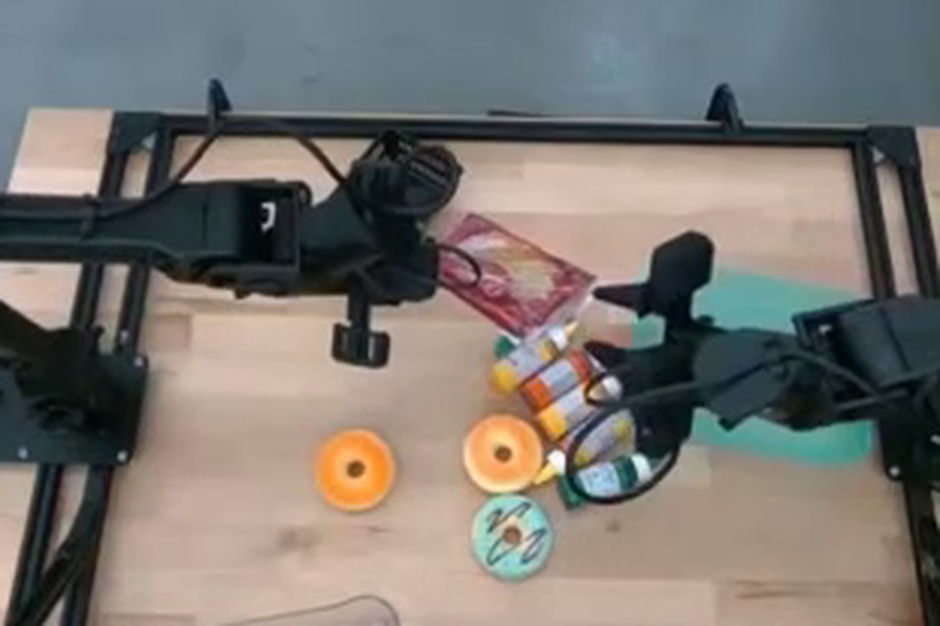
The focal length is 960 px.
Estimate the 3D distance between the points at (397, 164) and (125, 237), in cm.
24.3
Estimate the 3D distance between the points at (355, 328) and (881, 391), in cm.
43.2
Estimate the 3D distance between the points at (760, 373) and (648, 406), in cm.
10.3
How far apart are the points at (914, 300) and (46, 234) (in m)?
0.612
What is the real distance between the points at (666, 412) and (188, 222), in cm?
38.1
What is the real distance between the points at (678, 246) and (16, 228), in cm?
48.0
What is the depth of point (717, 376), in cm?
66.0
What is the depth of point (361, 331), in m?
0.846
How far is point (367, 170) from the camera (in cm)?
84.3
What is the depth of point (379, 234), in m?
0.713
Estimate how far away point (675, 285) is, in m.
0.739
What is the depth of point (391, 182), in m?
0.832
